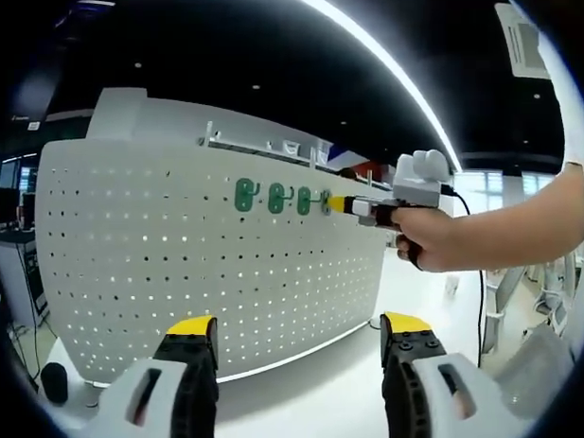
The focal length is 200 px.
(1) Guess how far the spot at pixel 427,307 is from the lens. Answer in millimetres. No need to be exact.
Solution: 537
(2) Guess how far the spot at pixel 264,394 is from the lens. Answer in millimetres. No need to be exact.
Solution: 233
(3) Guess how far the pegboard @ 181,277 is from the lens. Answer in millimetres. No need to be exact.
Solution: 218
(4) Guess how far the spot at pixel 233,121 is from the lens. Answer in millimetres. No need to be exact.
Solution: 2674
(5) Guess how far the spot at pixel 248,359 is from the lens. Answer in millimetres. No need to be exact.
Solution: 278
(6) Guess how far the spot at pixel 254,301 is from the lens. Answer in millimetres. No need to be exact.
Solution: 281
